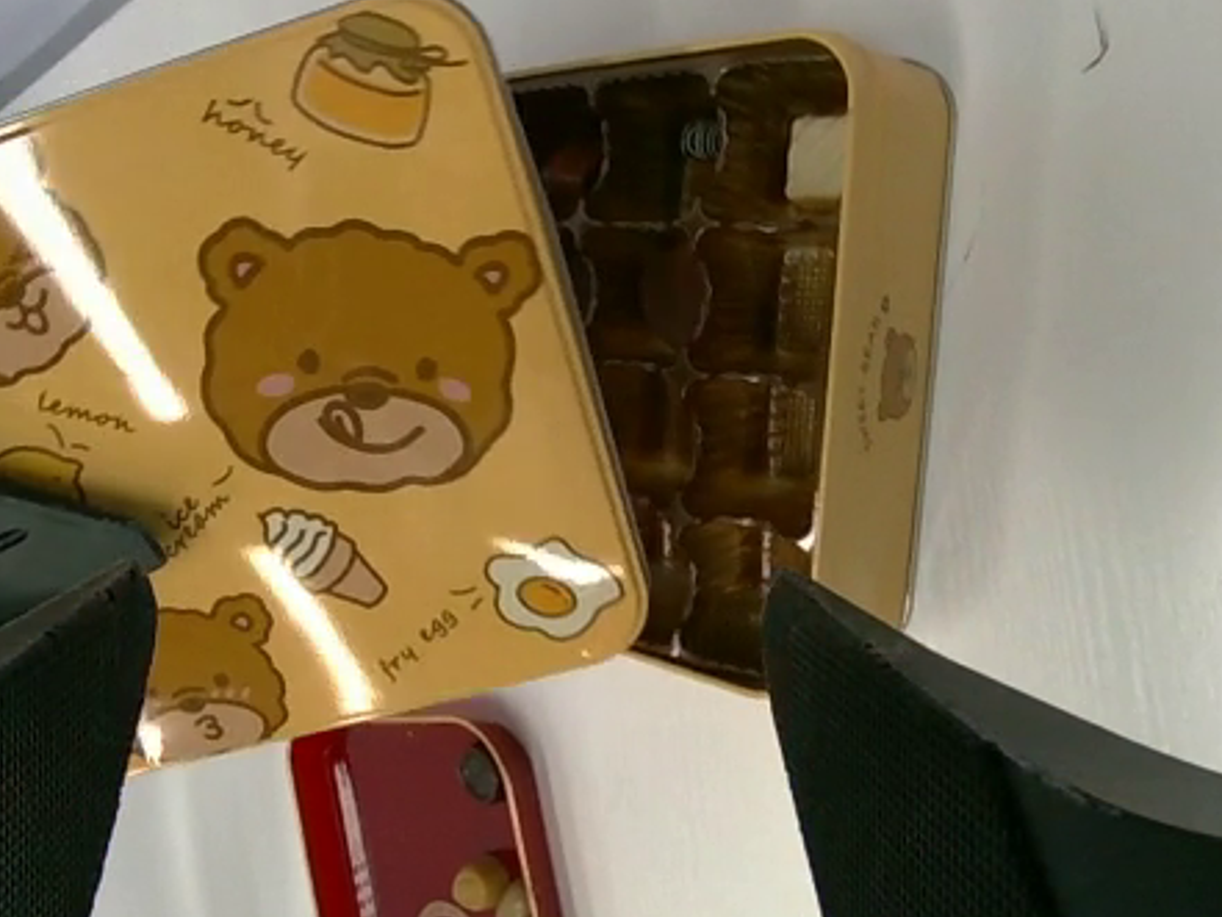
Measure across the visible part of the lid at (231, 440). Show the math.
Real size ~ 17.8 cm
Edge pixels: (117, 84), (324, 728)
Size in pixels = sqrt((324 - 117)**2 + (728 - 84)**2) = 676 px
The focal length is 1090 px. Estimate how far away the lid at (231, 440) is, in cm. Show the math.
Distance from the camera = focal length * real size / size in pixels = 1090 * 17.8 / 676 = 28.7 cm
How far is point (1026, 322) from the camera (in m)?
0.296
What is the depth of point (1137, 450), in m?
0.278
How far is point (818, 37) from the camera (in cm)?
27.4
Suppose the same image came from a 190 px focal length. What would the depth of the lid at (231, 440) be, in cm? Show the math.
Distance from the camera = focal length * real size / size in pixels = 190 * 17.8 / 676 = 5.0 cm
